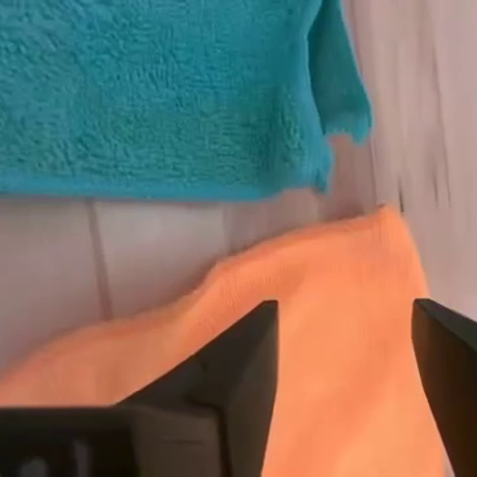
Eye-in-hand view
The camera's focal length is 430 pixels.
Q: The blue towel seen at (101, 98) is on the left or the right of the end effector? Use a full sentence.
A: To reach the blue towel seen at (101, 98), the hand has to go left.
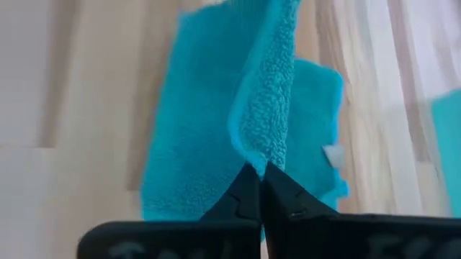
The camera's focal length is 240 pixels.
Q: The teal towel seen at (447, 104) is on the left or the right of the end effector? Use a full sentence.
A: To reach the teal towel seen at (447, 104), the hand has to go right.
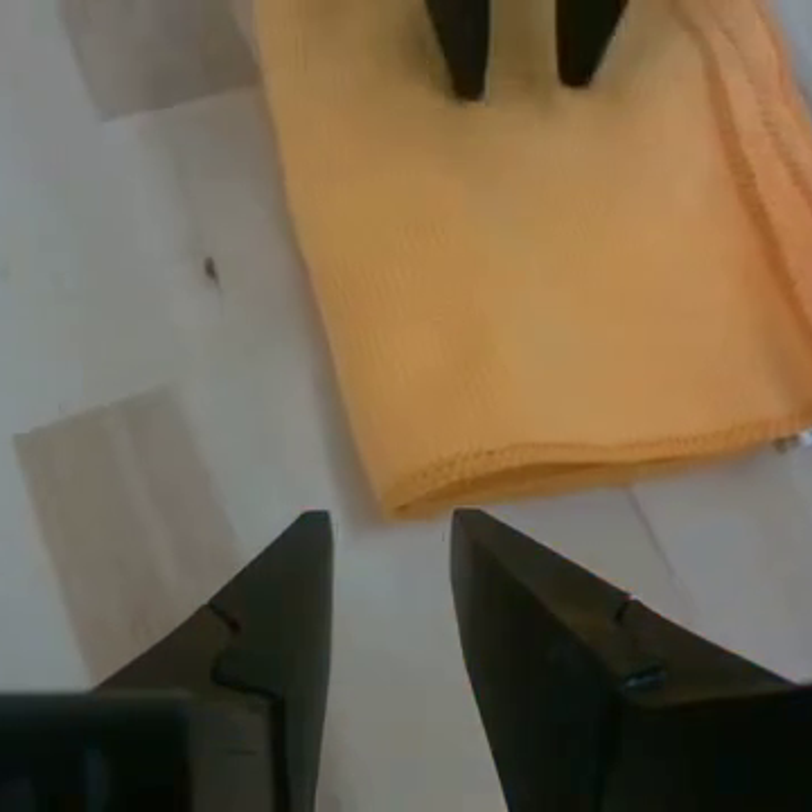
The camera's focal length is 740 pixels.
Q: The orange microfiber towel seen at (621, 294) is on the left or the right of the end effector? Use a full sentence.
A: To reach the orange microfiber towel seen at (621, 294), the hand has to go right.
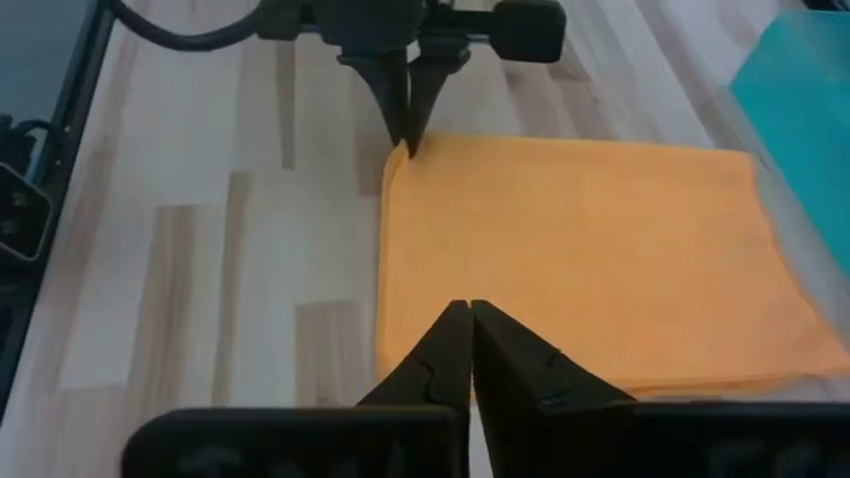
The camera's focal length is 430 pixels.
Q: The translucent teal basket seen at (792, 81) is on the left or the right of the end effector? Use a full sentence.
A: To reach the translucent teal basket seen at (792, 81), the hand has to go right.
